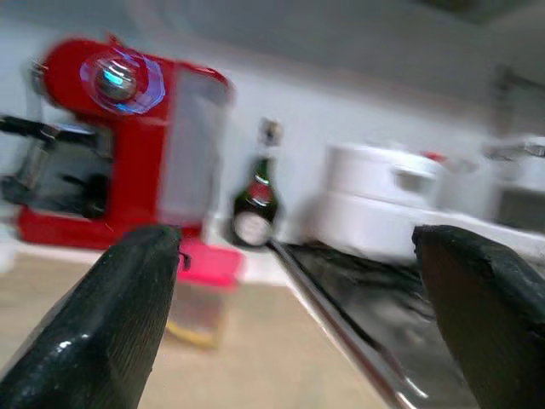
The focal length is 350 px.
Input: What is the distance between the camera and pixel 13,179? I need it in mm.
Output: In this image, the depth of pixel 13,179 is roughly 473 mm.
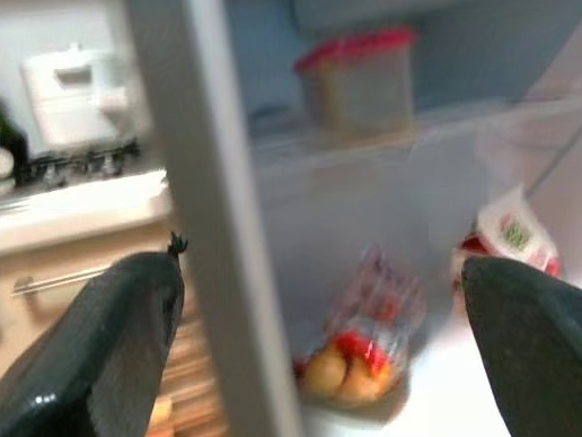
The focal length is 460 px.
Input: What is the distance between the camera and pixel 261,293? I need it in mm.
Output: In this image, the depth of pixel 261,293 is roughly 200 mm.
